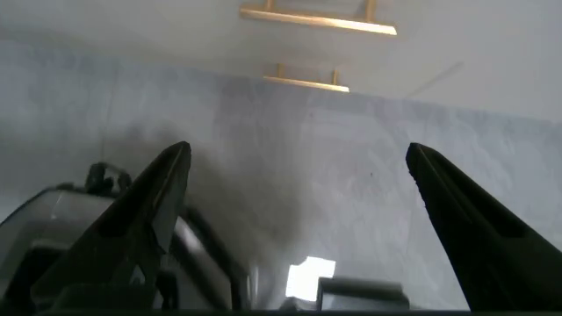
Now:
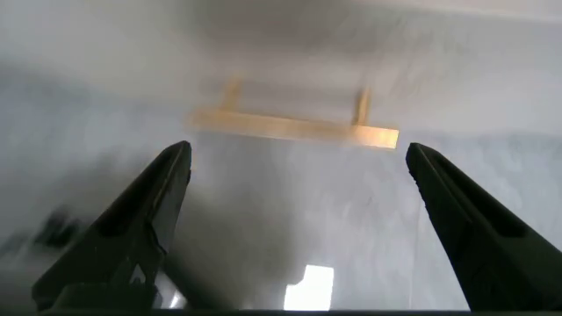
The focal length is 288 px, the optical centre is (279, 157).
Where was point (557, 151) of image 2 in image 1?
[549, 138]
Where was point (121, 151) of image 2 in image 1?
[148, 122]
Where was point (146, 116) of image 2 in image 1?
[171, 91]
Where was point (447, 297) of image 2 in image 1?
[438, 266]
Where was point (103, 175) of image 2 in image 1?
[131, 143]
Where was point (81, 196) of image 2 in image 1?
[111, 161]
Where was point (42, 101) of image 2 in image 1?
[79, 75]
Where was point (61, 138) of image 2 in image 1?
[95, 108]
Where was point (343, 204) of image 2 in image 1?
[347, 178]
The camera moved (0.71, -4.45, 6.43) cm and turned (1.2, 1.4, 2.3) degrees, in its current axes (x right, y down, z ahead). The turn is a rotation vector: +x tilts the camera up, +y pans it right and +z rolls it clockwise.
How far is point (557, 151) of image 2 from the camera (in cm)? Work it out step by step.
In image 1: (549, 138)
Lens distortion: small
Without the rotation = (549, 138) rotated by (-1.2, -1.4, -2.3) degrees = (535, 134)
Shift in x = 535 − 557 = -22 px
Pixels from centre = 535 − 279 = 256 px
Depth = (focal length × move right − pixels from centre × move ahead) ÷ shift = (288 × 0.71 − 256 × 6.43) ÷ (-22) = (204.48 − 1646.08) ÷ (-22) = -1441.6 ÷ (-22) = 65.5 cm
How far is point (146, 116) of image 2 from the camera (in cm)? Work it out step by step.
In image 1: (171, 91)
Lens distortion: small
Without the rotation = (171, 91) rotated by (-1.2, -1.4, -2.3) degrees = (161, 101)
Shift in x = 161 − 146 = 15 px
Pixels from centre = 161 − 279 = -118 px
Depth = (focal length × move right − pixels from centre × move ahead) ÷ shift = (288 × 0.71 − (-118) × 6.43) ÷ 15 = (204.48 − (-758.74)) ÷ 15 = 963.22 ÷ 15 = 64.2 cm
